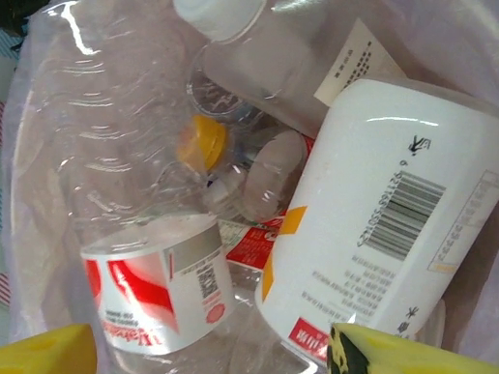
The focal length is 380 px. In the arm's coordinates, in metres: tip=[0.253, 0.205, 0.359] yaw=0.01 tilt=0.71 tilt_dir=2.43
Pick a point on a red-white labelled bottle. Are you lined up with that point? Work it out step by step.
Red-white labelled bottle: at (156, 287)
Where the gripper would land, going straight down: (289, 295)
Error right in the picture ≈ -0.058 m
Error up in the picture ≈ -0.003 m
Picture right, in the arm's axes = (cos(yaw), sin(yaw)) = (cos(0.01), sin(0.01)) = (1.000, 0.010)
Picture up, in the arm's axes = (-sin(yaw), cos(yaw)) = (-0.010, 1.000)
Move = error right × picture right + error up × picture up = -0.058 × (1.000, 0.010) + (-0.003) × (-0.010, 1.000) = (-0.058, -0.004) m
New position = tip + move = (0.253, 0.205) + (-0.058, -0.004) = (0.195, 0.201) m
Length of the move = √((-0.058)² + (-0.004)²) = 0.058 m
Lined up (within 0.02 m)? 0.058 ≥ 0.02, so no
